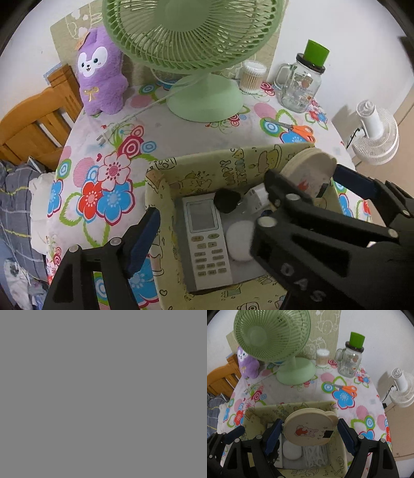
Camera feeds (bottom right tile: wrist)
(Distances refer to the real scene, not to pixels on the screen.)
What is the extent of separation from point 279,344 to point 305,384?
0.18 meters

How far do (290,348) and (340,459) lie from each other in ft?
0.79

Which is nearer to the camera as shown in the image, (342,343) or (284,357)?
(284,357)

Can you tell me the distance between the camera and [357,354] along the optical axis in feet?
0.77

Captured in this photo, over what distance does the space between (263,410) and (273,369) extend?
286 mm

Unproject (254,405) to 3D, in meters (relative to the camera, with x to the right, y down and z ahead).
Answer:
(-0.210, 0.042, 0.263)

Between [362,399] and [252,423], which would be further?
[362,399]

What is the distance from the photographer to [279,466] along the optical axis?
133mm

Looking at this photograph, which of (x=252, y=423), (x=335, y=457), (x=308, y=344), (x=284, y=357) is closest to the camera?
(x=335, y=457)

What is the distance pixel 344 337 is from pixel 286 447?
477 millimetres

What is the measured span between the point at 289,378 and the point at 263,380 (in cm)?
13.1

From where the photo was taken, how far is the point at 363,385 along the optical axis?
30.4cm

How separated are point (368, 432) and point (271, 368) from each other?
0.49 meters

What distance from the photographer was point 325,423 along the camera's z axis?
106 mm

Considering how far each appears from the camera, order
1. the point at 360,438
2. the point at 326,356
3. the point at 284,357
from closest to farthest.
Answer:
1. the point at 360,438
2. the point at 284,357
3. the point at 326,356

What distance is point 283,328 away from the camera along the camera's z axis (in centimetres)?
11.6

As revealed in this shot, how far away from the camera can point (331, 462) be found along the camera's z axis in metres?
0.13

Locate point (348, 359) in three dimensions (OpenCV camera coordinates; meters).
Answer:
(0.139, -0.125, 0.263)

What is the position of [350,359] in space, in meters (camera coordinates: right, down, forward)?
(0.144, -0.126, 0.258)

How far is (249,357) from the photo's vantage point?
0.28 m

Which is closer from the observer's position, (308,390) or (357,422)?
(357,422)

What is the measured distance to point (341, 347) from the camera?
354mm

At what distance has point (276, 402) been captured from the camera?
0.27 metres
